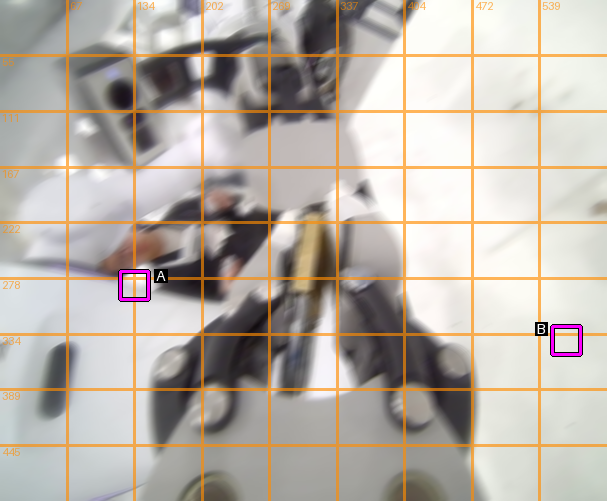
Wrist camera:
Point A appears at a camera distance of 387 mm.
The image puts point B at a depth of 207 mm.
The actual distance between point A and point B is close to 484 mm.
